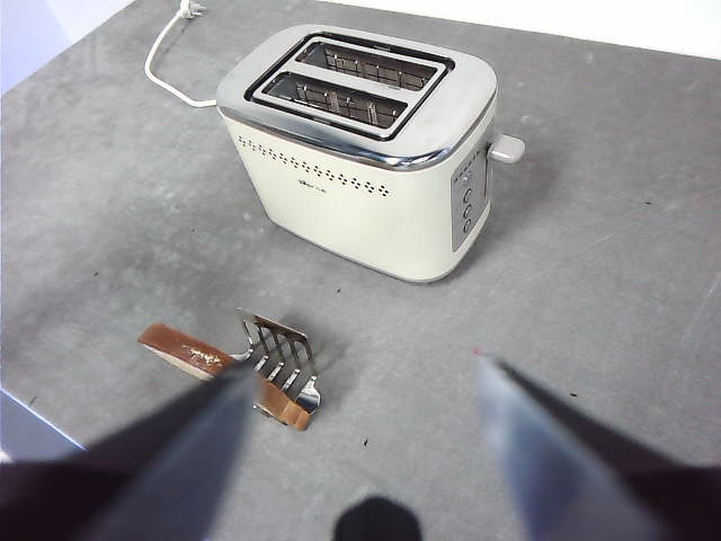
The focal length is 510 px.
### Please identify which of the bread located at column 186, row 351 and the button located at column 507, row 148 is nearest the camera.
bread

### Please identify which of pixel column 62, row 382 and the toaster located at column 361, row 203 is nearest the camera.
toaster located at column 361, row 203

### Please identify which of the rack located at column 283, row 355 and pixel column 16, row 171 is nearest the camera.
rack located at column 283, row 355

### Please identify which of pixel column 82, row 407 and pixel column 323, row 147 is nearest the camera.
pixel column 323, row 147

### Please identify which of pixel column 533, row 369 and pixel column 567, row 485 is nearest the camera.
pixel column 567, row 485

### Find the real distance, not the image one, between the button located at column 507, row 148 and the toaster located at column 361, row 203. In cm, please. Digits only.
13.4

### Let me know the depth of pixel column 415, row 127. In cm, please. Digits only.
39.7

